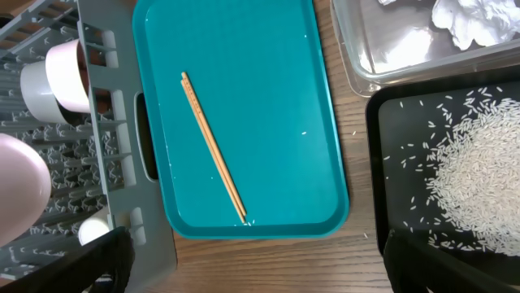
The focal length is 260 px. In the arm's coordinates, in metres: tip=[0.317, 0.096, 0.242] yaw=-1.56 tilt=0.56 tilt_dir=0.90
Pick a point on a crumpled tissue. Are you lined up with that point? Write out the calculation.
Crumpled tissue: at (471, 20)
Where the gripper would land: (348, 159)
Error right in the picture ≈ 0.107 m
Error up in the picture ≈ 0.138 m
Picture right, in the arm's axes = (cos(yaw), sin(yaw)) = (cos(-1.56), sin(-1.56)) = (0.011, -1.000)
Picture up, in the arm's axes = (-sin(yaw), cos(yaw)) = (1.000, 0.011)
Move = error right · picture right + error up · picture up = 0.107 · (0.011, -1.000) + 0.138 · (1.000, 0.011) = (0.139, -0.105) m
Target = tip + move = (0.317, 0.096) + (0.139, -0.105) = (0.456, -0.009) m
Distance to move = √(0.139² + (-0.105)²) = 0.174 m
Lined up (within 0.02 m)? 0.174 ≥ 0.02, so no
